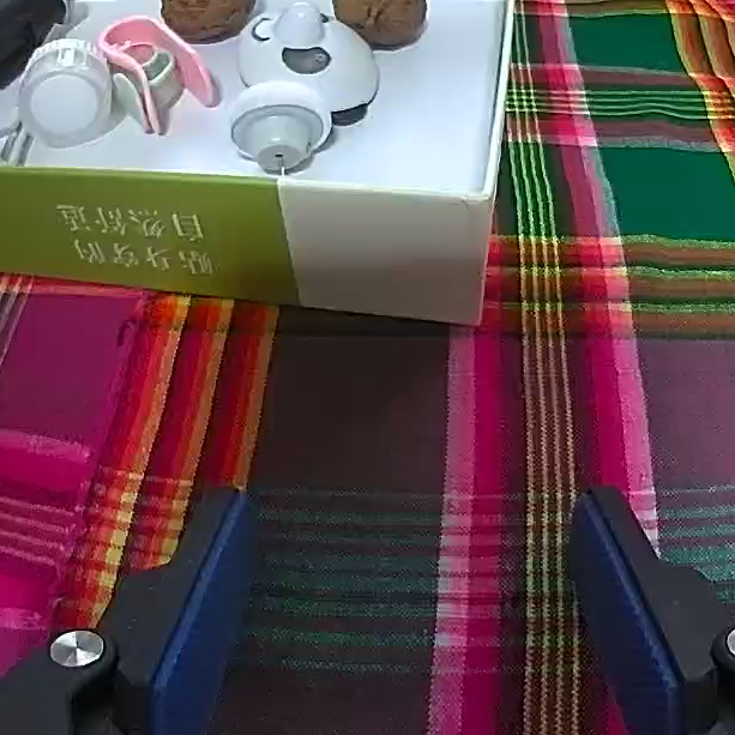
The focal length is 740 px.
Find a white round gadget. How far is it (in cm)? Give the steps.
Position in the image: (281, 122)
Edges: (243, 156), (313, 90)
Size in the image = sqrt((313 - 243)^2 + (156 - 90)^2) = 96 px
Physical size: about 2.4 cm
Depth = focal length * physical size / size in the image = 740 * 2.4 / 96 = 18.5 cm
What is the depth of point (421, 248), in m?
0.135
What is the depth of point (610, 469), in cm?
13.2
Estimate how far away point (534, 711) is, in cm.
10.5
